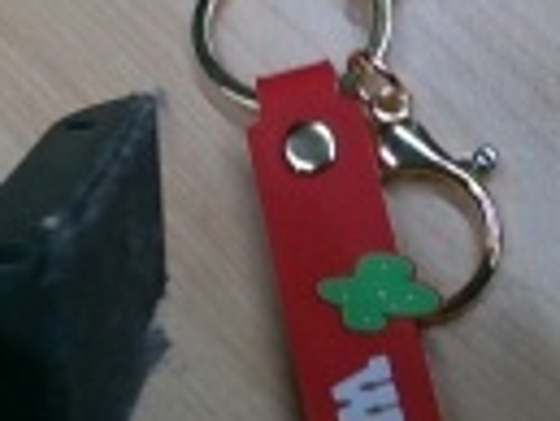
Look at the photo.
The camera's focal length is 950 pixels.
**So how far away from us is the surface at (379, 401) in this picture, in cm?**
11.9

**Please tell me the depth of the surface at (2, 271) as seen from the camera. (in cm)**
7.1

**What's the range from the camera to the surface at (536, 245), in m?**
0.130

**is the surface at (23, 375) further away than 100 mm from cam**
no

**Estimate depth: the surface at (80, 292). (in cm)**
7.6

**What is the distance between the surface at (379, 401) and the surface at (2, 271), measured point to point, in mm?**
62

